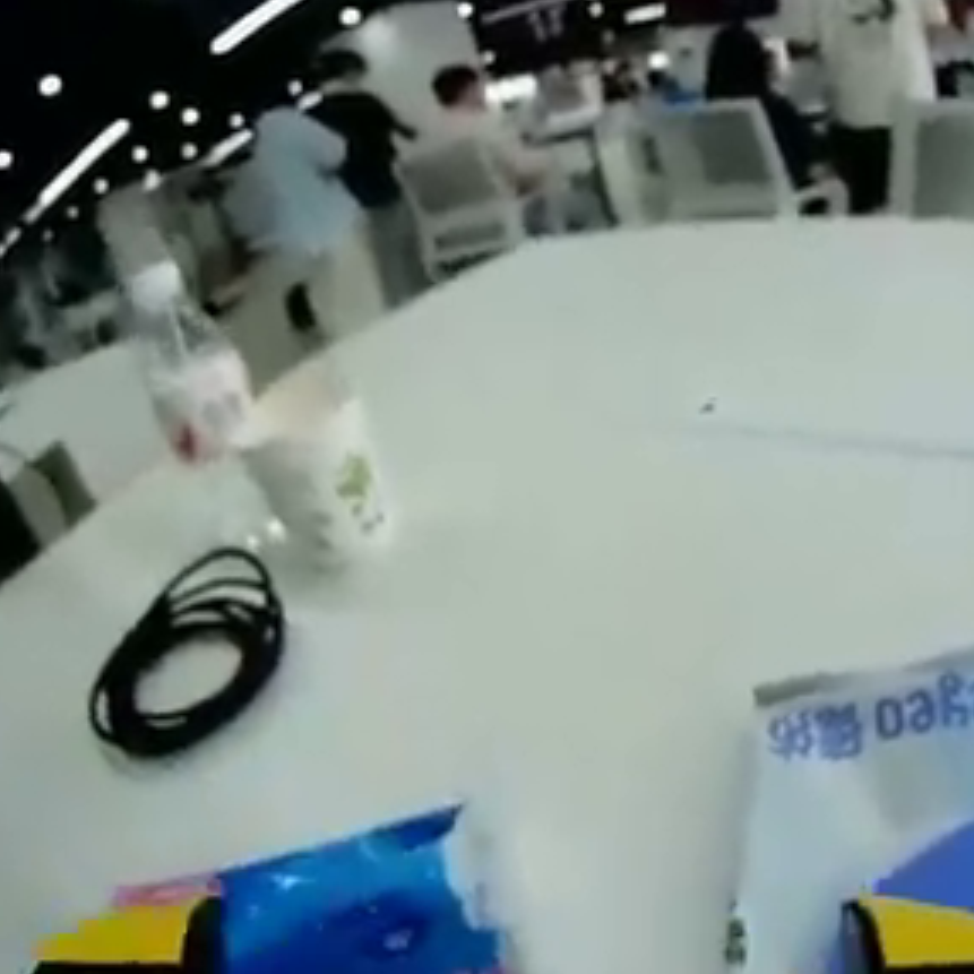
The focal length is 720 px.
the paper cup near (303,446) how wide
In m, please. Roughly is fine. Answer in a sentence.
The real width of the paper cup near (303,446) is roughly 0.06 metres.

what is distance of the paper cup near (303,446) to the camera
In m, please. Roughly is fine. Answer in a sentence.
The z-distance from the camera to the paper cup near (303,446) is 0.32 metres.

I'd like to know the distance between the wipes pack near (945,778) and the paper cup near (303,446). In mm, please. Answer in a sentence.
As the crow flies, the wipes pack near (945,778) to the paper cup near (303,446) is 289 millimetres.

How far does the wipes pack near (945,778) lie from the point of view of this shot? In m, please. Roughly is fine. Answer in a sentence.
From the viewpoint of this photo, the wipes pack near (945,778) is 0.17 metres away.

